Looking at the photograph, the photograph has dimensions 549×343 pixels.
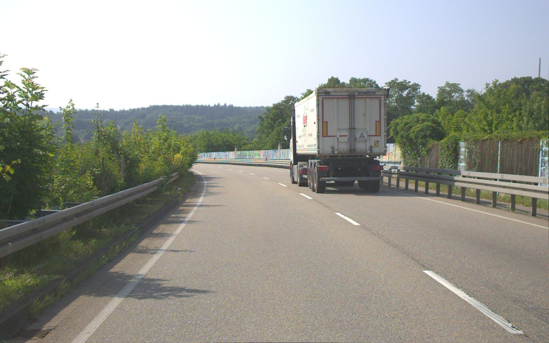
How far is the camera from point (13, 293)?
962cm

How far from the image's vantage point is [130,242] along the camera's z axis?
15.5 metres

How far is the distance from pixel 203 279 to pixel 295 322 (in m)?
3.05

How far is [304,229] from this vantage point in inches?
745

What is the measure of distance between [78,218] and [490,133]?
2961cm

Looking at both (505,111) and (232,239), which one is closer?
(232,239)

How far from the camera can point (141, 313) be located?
9.46 meters

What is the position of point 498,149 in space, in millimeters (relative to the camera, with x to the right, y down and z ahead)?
(9217, -735, 40017)

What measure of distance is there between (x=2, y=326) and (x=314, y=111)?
3232cm

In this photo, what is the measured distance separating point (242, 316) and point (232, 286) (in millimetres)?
2009

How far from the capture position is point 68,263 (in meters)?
12.1

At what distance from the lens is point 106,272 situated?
1264 centimetres

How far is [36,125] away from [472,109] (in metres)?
45.0

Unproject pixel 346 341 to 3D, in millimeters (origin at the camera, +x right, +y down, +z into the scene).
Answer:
(600, 1412, 8001)

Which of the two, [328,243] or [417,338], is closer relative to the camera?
[417,338]

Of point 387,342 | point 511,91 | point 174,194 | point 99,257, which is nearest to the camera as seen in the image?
point 387,342

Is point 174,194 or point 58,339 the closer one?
point 58,339

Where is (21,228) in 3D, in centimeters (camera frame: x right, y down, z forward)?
(-267, 64, 1043)

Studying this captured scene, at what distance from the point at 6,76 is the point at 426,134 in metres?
40.6

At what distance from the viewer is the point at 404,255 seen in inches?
568

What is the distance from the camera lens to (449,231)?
1870cm

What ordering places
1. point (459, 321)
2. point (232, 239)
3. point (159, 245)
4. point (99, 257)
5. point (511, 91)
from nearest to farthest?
point (459, 321), point (99, 257), point (159, 245), point (232, 239), point (511, 91)

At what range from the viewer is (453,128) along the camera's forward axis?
52344 millimetres
